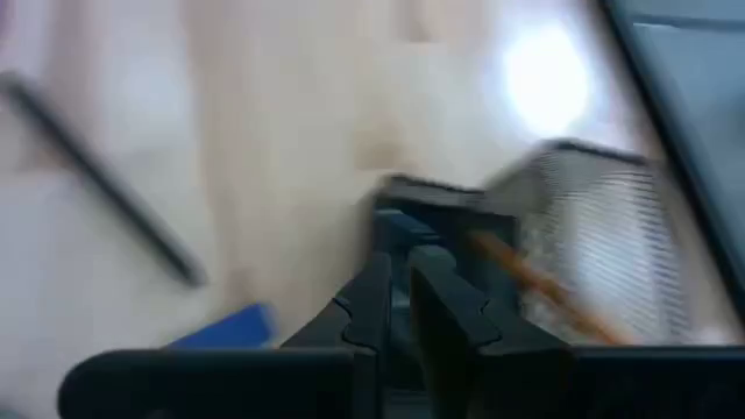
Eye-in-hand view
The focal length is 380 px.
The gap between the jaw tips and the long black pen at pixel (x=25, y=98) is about 21.8 cm.
